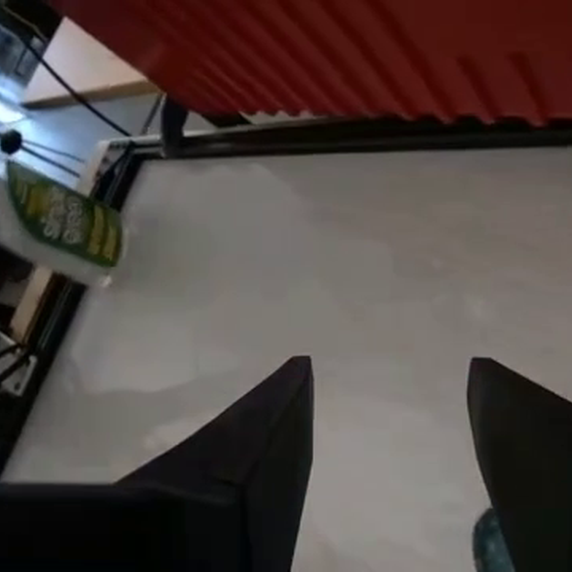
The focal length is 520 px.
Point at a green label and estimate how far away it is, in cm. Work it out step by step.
Location: (53, 207)
Edge pixels: (8, 193), (120, 246)
Size in the image = sqrt((120 - 8)^2 + (246 - 193)^2) = 124 px
Actual size ≈ 12.2 cm
Depth = focal length * actual size / size in the image = 520 * 12.2 / 124 = 51.2 cm
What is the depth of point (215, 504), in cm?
4.9
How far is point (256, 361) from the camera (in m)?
0.426
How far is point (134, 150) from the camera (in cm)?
68.2
